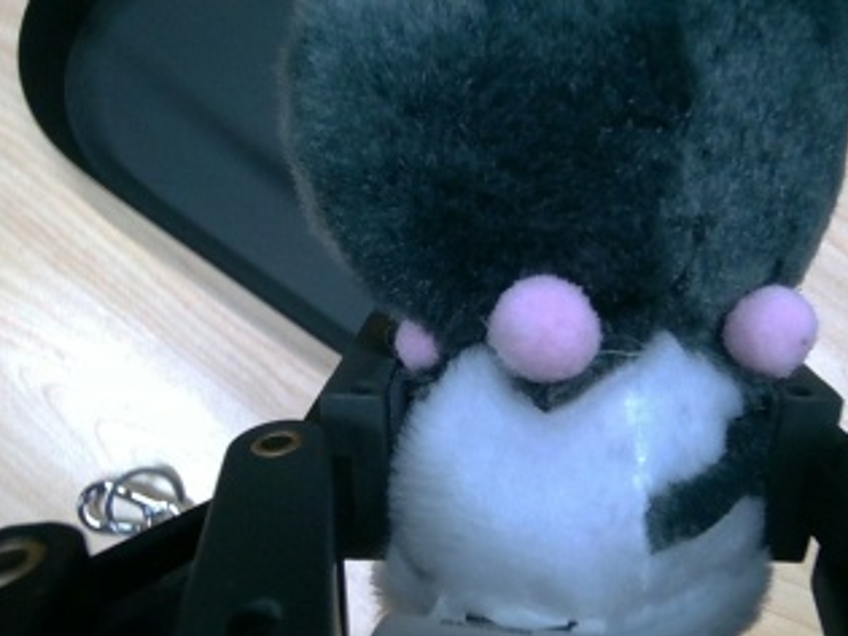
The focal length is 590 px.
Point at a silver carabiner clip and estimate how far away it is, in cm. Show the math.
Pixel: (127, 505)
Edge pixels: (82, 519), (182, 486)
Apparent span = √((182 - 82)² + (519 - 486)²) = 105 px
True span ≈ 4.5 cm
Distance from the camera = focal length × true span / apparent span = 590 × 4.5 / 105 = 25.3 cm
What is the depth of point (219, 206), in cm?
28.8
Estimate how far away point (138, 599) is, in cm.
6.1
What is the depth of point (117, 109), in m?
0.293
